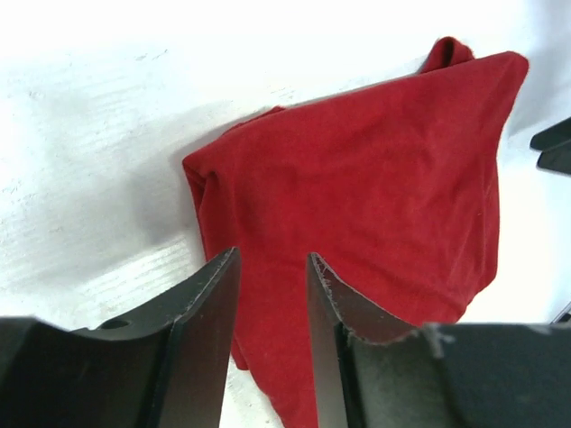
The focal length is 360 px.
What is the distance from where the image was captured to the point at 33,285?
0.506ft

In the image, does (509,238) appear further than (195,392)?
Yes

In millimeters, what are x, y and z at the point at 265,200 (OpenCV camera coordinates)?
(-11, -7, 196)

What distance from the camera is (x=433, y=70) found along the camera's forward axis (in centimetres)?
26.4

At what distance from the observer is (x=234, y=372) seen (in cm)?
22.6

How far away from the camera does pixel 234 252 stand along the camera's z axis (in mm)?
143

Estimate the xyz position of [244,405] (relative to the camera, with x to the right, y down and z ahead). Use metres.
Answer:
(-0.028, 0.129, 0.236)

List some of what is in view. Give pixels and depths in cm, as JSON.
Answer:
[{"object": "red shirt", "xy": [375, 178], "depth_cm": 23.7}]

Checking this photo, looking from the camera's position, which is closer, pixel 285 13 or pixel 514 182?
pixel 285 13

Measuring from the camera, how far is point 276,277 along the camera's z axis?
0.213 metres

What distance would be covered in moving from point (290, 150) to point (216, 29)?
0.230 feet

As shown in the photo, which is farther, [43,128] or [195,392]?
[43,128]

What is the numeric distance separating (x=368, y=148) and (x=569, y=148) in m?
0.150

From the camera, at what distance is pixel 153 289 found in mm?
185

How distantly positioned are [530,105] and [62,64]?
40.5 cm

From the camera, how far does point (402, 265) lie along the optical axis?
26.7 centimetres

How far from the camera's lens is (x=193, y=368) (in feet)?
0.266

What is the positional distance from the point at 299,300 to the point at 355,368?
0.587 ft
